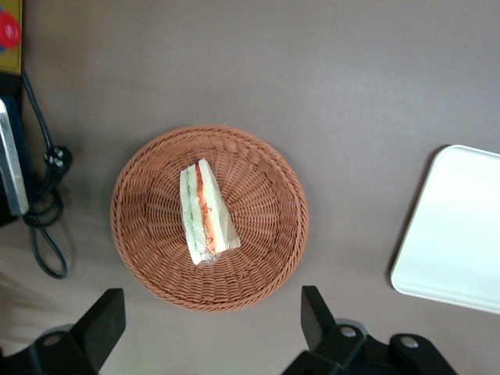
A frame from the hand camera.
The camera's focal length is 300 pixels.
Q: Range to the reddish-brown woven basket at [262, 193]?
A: about 18.8 inches
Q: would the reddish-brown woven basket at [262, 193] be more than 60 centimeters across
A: no
